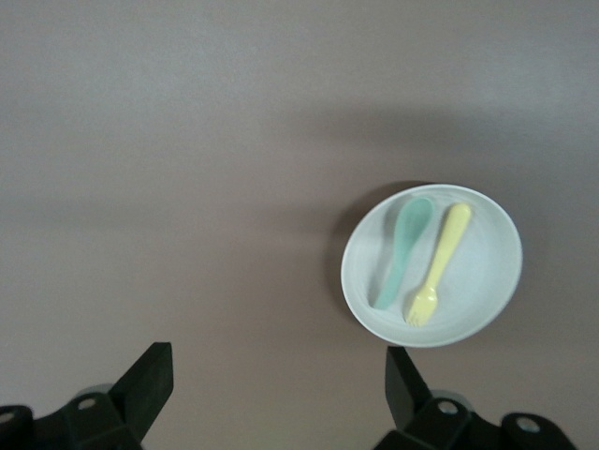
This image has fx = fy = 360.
depth check: the fork at (439, 265) vs the spot at pixel (405, 431), which is farther
Tell me briefly. My answer is the fork at (439, 265).
Which is at less depth: the spot at pixel (379, 404) or the spot at pixel (466, 58)? Tell me briefly. Pretty sure it's the spot at pixel (466, 58).
Give me the depth of the plate at (487, 282). (Unit: inches) Tell me briefly. Around 16.9 inches.
Distance of the spoon at (402, 251) from the lens? (Unit: inches) Tell me briefly. Maybe 16.1 inches.
How far apart are the spot at pixel (120, 22) and the spoon at (402, 251) in real space, point to point? (Unit: inches) Tell me briefly. Around 14.5 inches.
What's the camera depth reading for the spot at pixel (312, 79)? (Unit: inches) Tell me briefly. The spot at pixel (312, 79) sits about 14.2 inches away.
What's the camera depth reading for the spot at pixel (16, 421)? (Unit: inches) Tell me briefly. Looks like 3.8 inches.
How far away from the viewer does the spot at pixel (120, 22) sit? (Unit: inches) Tell me briefly. I'd estimate 13.5 inches.
